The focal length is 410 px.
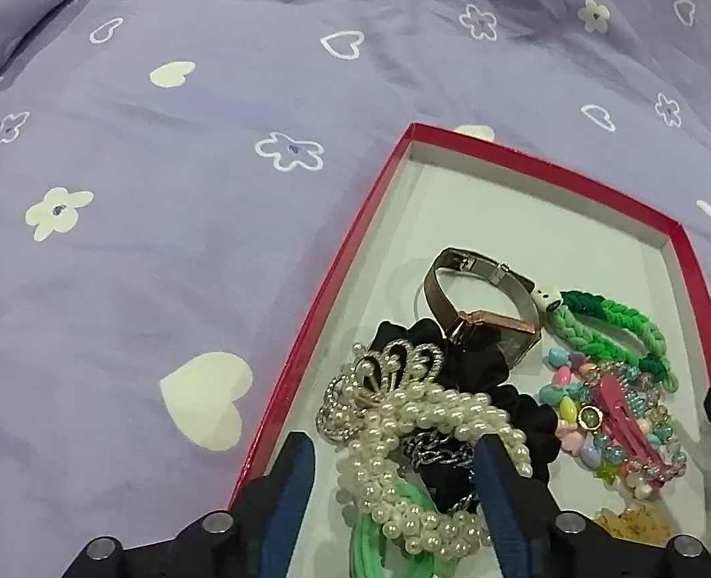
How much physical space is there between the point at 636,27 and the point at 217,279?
0.502 meters

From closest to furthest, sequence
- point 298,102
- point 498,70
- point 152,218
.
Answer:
point 152,218 < point 298,102 < point 498,70

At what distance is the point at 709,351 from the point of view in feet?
0.562

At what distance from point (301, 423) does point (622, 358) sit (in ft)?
0.501

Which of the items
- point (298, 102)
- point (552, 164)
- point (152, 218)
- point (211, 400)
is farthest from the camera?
point (298, 102)

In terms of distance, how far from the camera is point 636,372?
0.162 meters

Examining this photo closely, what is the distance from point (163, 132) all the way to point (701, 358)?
0.355 m

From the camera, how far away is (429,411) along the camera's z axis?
0.426 ft

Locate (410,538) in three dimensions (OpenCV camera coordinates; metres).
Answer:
(0.016, 0.077, 0.111)

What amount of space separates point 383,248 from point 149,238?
4.65 inches

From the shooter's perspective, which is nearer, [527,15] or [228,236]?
[228,236]

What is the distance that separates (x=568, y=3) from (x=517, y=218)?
0.961 ft

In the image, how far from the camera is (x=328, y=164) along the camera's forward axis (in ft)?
0.778

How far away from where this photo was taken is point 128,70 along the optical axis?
27.2 cm

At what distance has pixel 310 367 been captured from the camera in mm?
156

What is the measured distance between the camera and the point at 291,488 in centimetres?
8.8

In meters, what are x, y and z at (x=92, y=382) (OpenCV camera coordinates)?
(-0.107, 0.033, 0.140)

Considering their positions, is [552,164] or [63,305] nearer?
[63,305]

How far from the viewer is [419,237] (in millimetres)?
221

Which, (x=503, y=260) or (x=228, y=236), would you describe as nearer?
(x=228, y=236)

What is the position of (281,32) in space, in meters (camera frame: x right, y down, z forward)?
(-0.068, -0.226, 0.311)

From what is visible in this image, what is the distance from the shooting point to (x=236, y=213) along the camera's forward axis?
0.203 meters

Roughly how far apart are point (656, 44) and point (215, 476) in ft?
1.877
